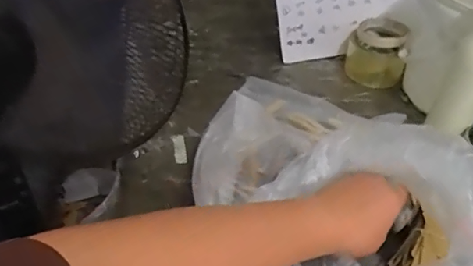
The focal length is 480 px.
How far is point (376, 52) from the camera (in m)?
0.80
